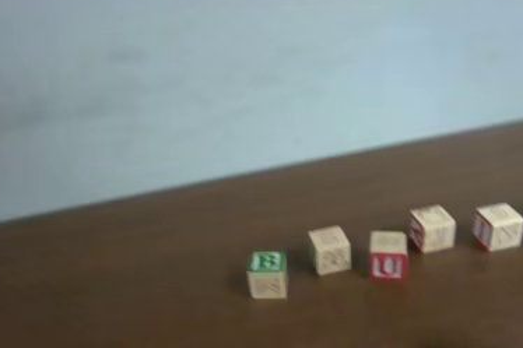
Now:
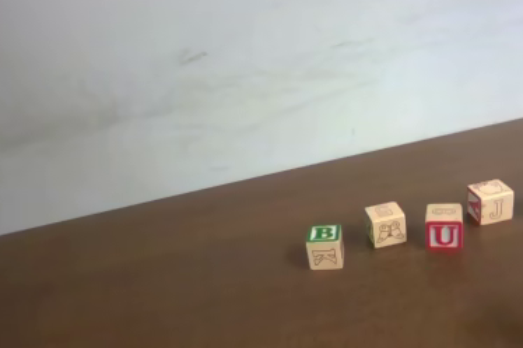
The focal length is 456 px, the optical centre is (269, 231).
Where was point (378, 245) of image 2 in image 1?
[322, 272]
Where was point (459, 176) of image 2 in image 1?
[402, 194]
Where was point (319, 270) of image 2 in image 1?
[261, 299]
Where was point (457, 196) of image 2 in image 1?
[400, 219]
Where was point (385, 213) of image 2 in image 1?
[329, 240]
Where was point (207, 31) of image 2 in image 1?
[143, 27]
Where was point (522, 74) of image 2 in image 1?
[464, 90]
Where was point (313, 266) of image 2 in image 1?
[256, 295]
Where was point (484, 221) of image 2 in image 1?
[426, 249]
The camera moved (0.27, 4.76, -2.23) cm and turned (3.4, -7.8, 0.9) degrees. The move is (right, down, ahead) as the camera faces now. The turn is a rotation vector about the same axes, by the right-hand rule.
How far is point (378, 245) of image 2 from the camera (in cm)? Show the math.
In image 1: (322, 272)
Lens distortion: small
With the camera's turn undone = (322, 272) rotated by (-3.4, 7.8, -0.9) degrees = (388, 300)
Parallax in y = 300 − 245 = 55 px
Pixels from centre = 300 − 231 = 69 px
Depth = (focal length × move down − pixels from centre × move ahead) ÷ parallax = (456 × 4.76 − 69 × (-2.23)) ÷ 55 = (2170.56 − (-153.87)) ÷ 55 = 2324.43 ÷ 55 = 42.3 cm
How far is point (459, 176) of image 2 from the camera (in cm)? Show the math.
In image 1: (402, 194)
Lens distortion: small
With the camera's turn undone = (402, 194) rotated by (-3.4, 7.8, -0.9) degrees = (472, 217)
Parallax in y = 217 − 176 = 41 px
Pixels from centre = 217 − 231 = -14 px
Depth = (focal length × move down − pixels from centre × move ahead) ÷ parallax = (456 × 4.76 − (-14) × (-2.23)) ÷ 41 = (2170.56 − 31.22) ÷ 41 = 2139.34 ÷ 41 = 52.2 cm
